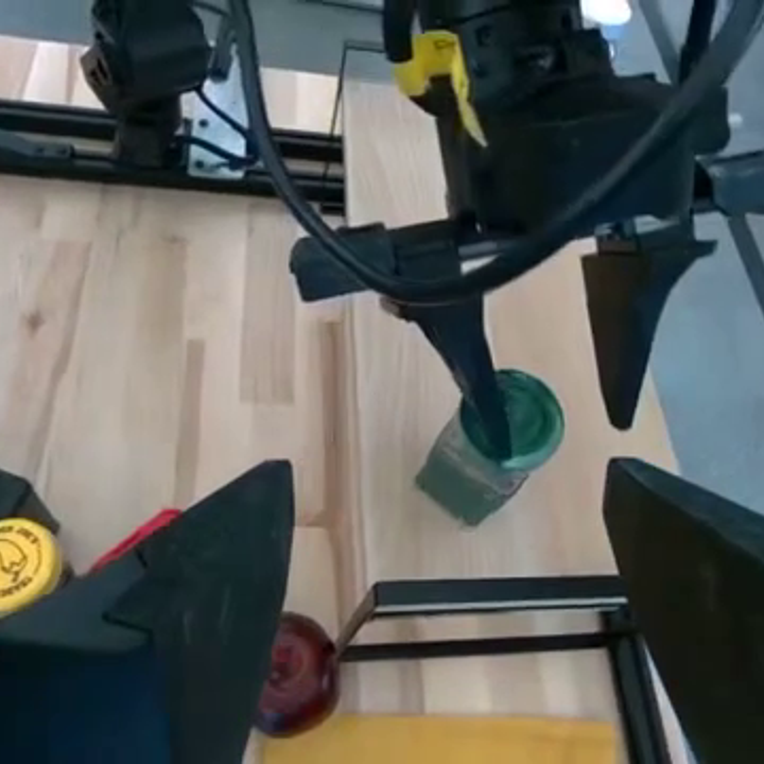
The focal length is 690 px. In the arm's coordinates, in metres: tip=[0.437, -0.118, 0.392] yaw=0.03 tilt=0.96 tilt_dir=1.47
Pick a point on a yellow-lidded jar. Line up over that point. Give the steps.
Yellow-lidded jar: at (11, 571)
Spot straight below the gripper: (290, 751)
Error right in the image ≈ -0.156 m
Error up in the image ≈ 0.068 m
Image right, in the arm's axes = (cos(yaw), sin(yaw)) = (cos(0.03), sin(0.03)) = (1.000, 0.030)
Image up, in the arm's axes = (-sin(yaw), cos(yaw)) = (-0.030, 1.000)
Move = error right × image right + error up × image up = -0.156 × (1.000, 0.030) + 0.068 × (-0.030, 1.000) = (-0.158, 0.063) m
Goal = tip + move = (0.437, -0.118) + (-0.158, 0.063) = (0.279, -0.055) m
Length of the move = √((-0.158)² + 0.063²) = 0.170 m
Already lined up (within 0.02 m)? 0.170 ≥ 0.02, so no
